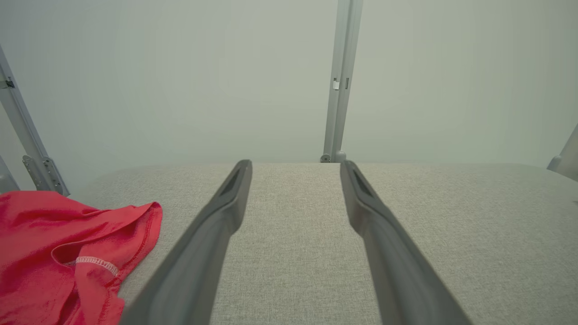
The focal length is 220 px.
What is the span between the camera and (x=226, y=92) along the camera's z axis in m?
0.680

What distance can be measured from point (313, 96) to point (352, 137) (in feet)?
0.697

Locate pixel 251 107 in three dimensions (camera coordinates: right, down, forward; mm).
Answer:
(-120, -152, 704)

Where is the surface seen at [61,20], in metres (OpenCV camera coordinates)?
(-0.628, -0.370, 0.562)

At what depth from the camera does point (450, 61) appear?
2.233 ft

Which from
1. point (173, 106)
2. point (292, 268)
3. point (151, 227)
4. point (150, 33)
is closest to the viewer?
point (292, 268)

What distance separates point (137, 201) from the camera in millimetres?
343

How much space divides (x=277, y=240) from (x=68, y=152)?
0.892m

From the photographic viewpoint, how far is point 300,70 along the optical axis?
662mm

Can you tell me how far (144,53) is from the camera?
24.32 inches

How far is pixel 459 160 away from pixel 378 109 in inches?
15.91

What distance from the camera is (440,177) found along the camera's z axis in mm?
436

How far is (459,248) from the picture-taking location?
271 mm

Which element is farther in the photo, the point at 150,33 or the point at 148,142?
the point at 148,142

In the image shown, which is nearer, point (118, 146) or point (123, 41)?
point (123, 41)

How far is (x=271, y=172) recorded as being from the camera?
43.4 cm

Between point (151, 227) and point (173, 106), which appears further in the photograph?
point (173, 106)

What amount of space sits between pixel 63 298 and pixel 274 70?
63.1 cm

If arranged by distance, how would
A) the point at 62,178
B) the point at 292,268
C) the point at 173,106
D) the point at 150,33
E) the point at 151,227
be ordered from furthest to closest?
the point at 62,178, the point at 173,106, the point at 150,33, the point at 151,227, the point at 292,268

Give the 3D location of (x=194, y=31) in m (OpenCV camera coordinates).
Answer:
(-0.262, -0.342, 0.601)

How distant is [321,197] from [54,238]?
330mm

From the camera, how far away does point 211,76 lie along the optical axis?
656 millimetres

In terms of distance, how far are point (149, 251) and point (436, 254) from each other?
1.127ft
